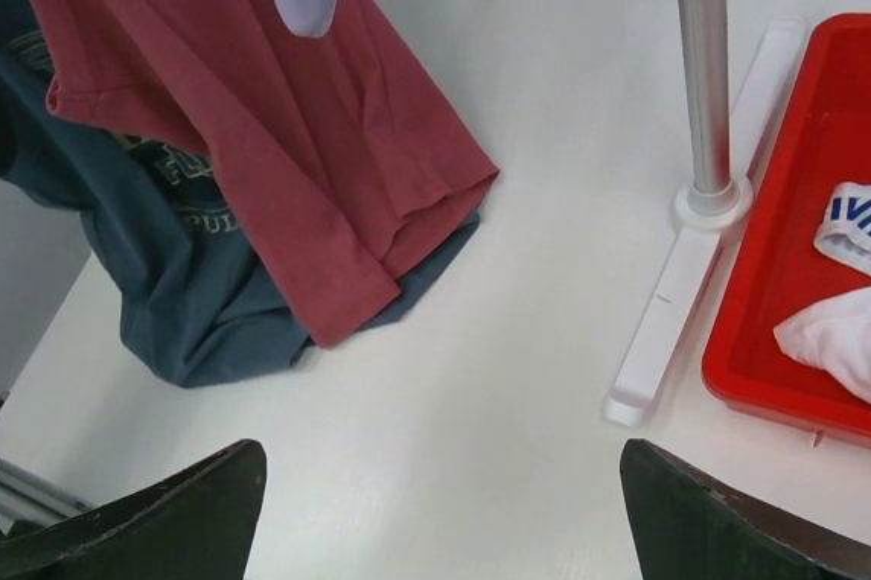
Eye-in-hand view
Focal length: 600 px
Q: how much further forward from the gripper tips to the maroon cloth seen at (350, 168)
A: 37.9 cm.
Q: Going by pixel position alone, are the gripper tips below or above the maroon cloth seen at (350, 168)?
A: Below.
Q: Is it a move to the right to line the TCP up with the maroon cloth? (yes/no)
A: No.
